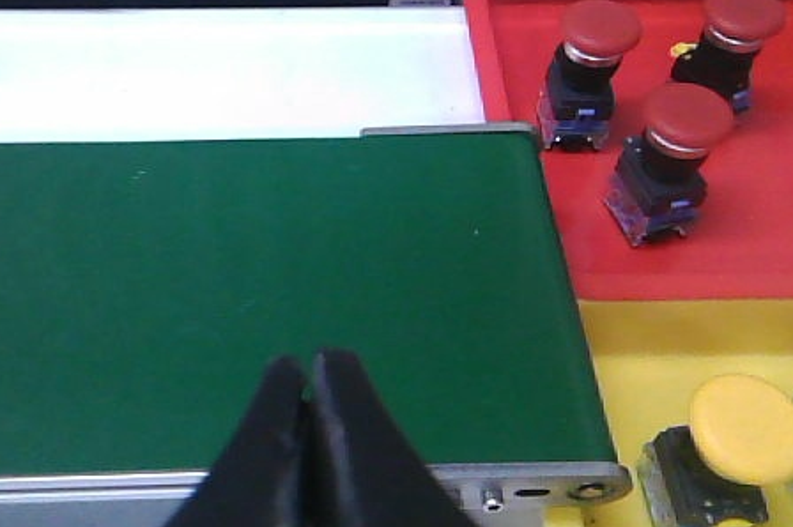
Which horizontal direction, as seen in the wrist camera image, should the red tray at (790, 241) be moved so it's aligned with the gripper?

Left.

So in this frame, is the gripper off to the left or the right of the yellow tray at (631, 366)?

Left.

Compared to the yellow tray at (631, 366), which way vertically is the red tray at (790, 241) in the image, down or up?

Up.

